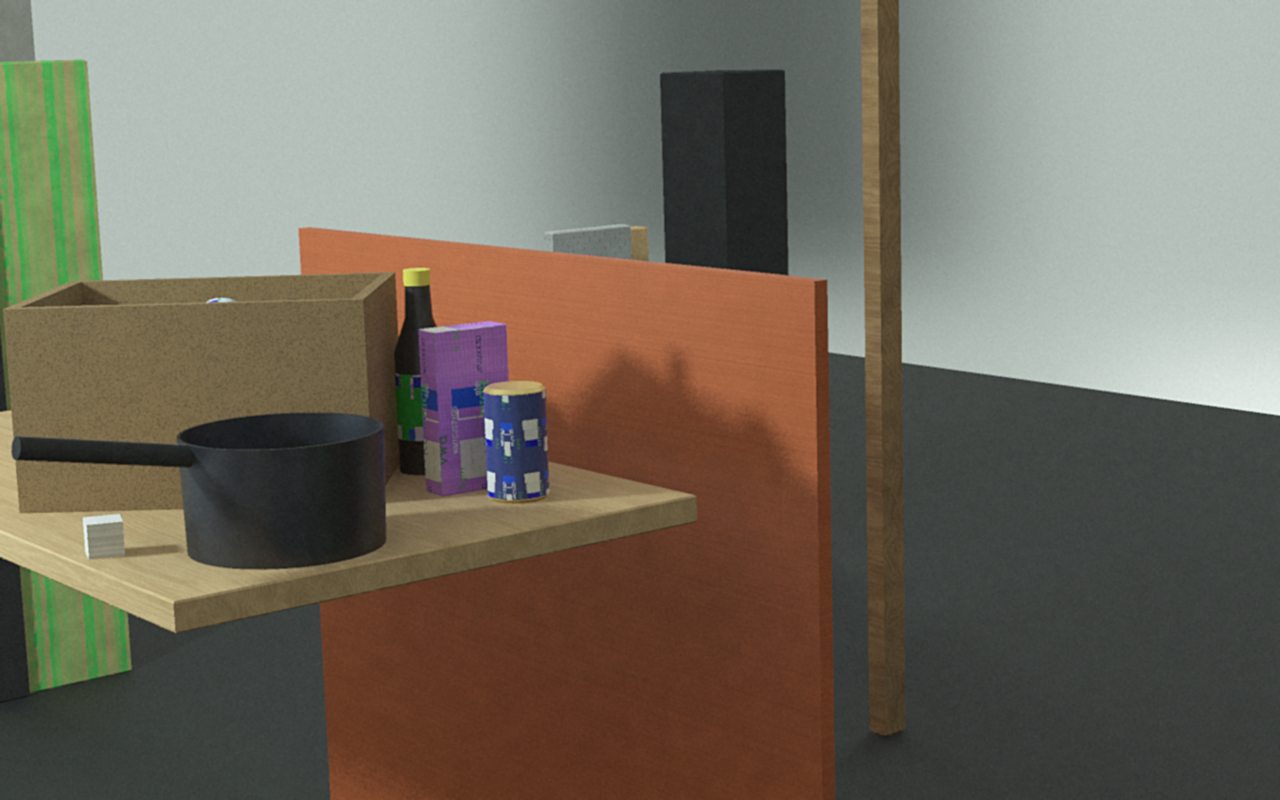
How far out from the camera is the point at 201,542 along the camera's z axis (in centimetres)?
202.8

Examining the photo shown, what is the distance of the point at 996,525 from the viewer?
5.262 m

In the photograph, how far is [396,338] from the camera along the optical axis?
2.484m

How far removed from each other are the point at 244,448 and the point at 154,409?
15.2 centimetres

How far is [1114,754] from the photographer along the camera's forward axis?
11.805ft

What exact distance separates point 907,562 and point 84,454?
3.201 m

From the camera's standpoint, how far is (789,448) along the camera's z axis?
7.860ft

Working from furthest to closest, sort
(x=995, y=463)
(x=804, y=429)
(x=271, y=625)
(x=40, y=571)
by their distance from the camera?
1. (x=995, y=463)
2. (x=271, y=625)
3. (x=804, y=429)
4. (x=40, y=571)

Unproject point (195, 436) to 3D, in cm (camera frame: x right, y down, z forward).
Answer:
(-44.1, 3.6, 211.3)

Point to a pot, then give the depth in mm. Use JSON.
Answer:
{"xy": [261, 487], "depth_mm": 1987}

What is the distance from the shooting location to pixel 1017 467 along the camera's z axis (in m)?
5.940

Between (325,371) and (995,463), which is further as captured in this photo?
(995,463)

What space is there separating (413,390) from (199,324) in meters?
0.270

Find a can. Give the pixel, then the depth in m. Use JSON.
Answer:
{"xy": [516, 442], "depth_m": 2.239}

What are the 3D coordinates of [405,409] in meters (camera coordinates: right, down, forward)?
(-0.265, 0.011, 2.408)

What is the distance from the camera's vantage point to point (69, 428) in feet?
7.422

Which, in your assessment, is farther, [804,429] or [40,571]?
[804,429]

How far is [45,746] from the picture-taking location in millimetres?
3806

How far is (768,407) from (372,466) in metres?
0.547
